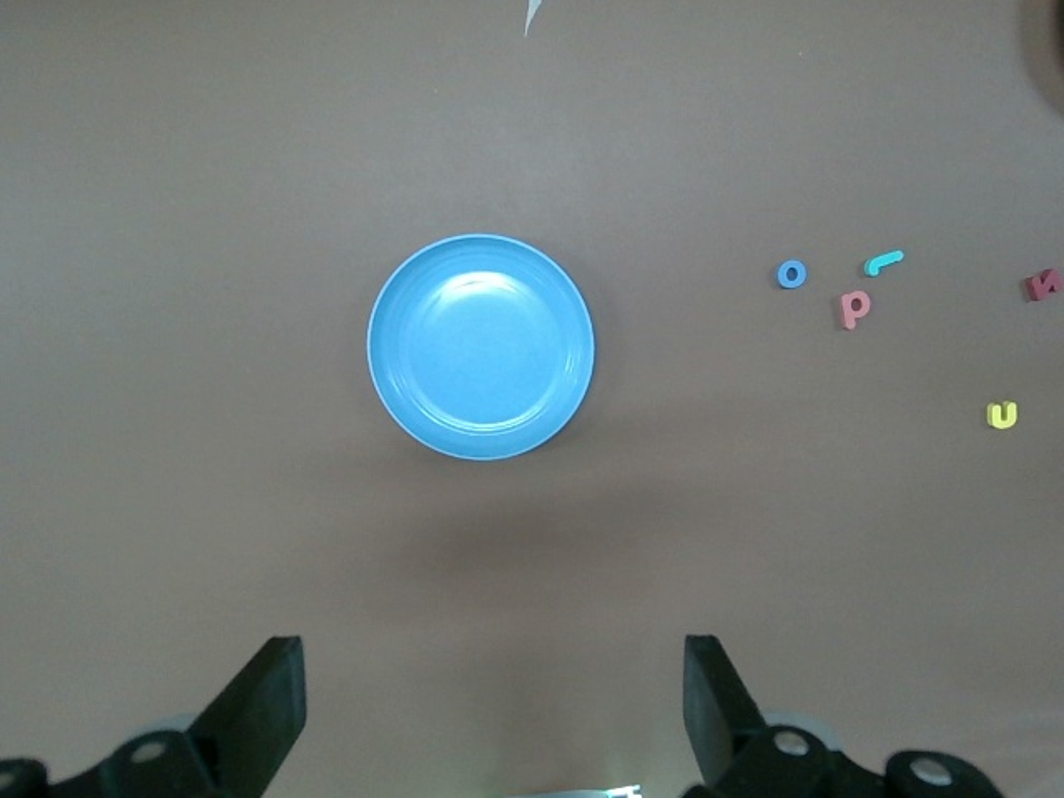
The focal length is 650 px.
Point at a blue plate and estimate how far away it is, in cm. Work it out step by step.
Pixel: (482, 339)
Edges: (368, 347), (592, 347)
Apparent size = 592 - 368 = 224 px
Physical size ≈ 19.6 cm
Depth = focal length × physical size / apparent size = 650 × 19.6 / 224 = 56.9 cm
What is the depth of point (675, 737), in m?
0.657
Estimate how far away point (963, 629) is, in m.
0.642
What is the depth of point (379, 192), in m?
0.556
